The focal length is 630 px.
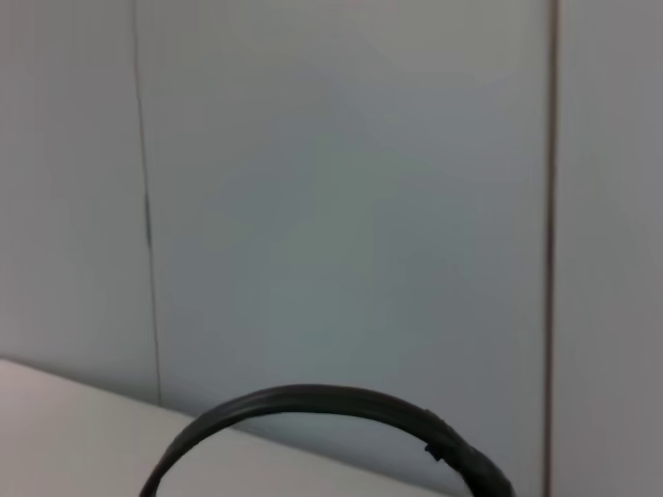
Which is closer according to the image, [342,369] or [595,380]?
[595,380]

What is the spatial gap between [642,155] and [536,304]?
115mm

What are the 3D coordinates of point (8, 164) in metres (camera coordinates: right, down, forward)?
(-0.375, -0.098, 0.721)

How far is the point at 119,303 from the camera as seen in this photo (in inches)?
26.01

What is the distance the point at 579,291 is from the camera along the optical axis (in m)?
0.41

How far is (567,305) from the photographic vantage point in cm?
41.1

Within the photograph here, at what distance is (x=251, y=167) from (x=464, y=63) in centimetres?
20.4

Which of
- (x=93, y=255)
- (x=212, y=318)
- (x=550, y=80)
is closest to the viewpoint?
(x=550, y=80)

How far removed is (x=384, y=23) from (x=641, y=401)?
1.001 ft

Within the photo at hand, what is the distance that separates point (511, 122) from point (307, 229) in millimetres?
186

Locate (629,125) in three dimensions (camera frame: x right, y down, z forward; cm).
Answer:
(17.2, -7.3, 37.4)

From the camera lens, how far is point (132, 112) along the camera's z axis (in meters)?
0.61

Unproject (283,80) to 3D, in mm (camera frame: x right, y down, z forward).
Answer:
(-44, -137, 506)

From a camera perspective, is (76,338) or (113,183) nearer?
(113,183)

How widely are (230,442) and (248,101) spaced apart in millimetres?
293

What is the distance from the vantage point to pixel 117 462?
0.51 metres

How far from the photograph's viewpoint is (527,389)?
1.427 ft

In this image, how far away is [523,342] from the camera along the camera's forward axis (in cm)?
43.1

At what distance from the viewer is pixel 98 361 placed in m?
0.69

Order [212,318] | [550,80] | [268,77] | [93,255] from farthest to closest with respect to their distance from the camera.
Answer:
[93,255], [212,318], [268,77], [550,80]

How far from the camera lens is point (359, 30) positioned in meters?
0.46

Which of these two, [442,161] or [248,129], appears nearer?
[442,161]

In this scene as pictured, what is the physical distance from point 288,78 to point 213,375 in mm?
288
